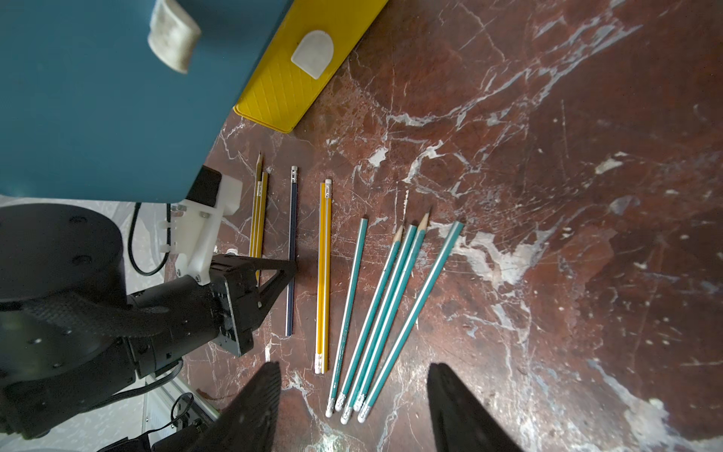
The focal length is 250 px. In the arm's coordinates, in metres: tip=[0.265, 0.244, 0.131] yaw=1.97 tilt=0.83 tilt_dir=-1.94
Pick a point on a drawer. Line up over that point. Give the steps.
Drawer: at (97, 98)
Spot straight below the gripper: (456, 310)
Gap right in the picture ≈ -0.071 m
Gap up in the picture ≈ 0.095 m
Picture right, in the arm's axes = (cos(yaw), sin(yaw)) = (cos(1.97), sin(1.97)) = (-0.389, 0.921)
Picture up, in the arm's axes = (-sin(yaw), cos(yaw)) = (-0.921, -0.389)
Move = gap right × picture right + gap up × picture up = -0.071 × (-0.389, 0.921) + 0.095 × (-0.921, -0.389) = (-0.060, -0.102) m
Goal = tip + move = (0.265, 0.244) + (-0.060, -0.102) = (0.205, 0.142) m
Distance to move = √((-0.060)² + (-0.102)²) = 0.118 m
Lined up before moving (within 0.02 m)? 0.118 ≥ 0.02, so no
